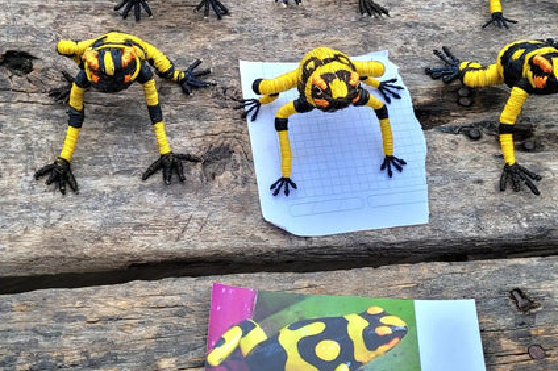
The span of the white paper note from edge to edge is 9.7 centimetres.
